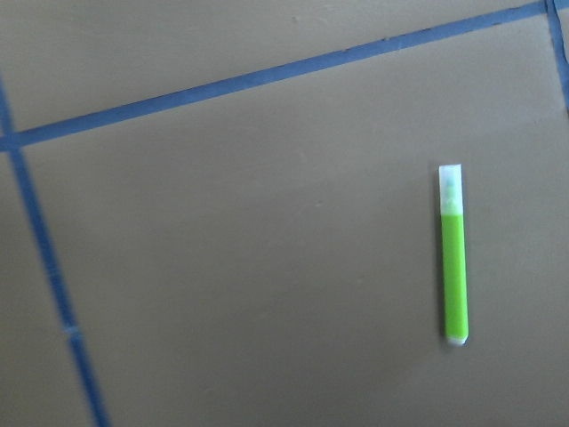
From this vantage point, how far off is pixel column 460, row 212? 11.7in.
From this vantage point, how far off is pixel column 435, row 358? 11.9in.
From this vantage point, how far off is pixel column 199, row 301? 10.9in.
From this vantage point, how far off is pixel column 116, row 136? 10.2in.
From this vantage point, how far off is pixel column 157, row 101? 10.5in.
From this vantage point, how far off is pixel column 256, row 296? 11.0in.
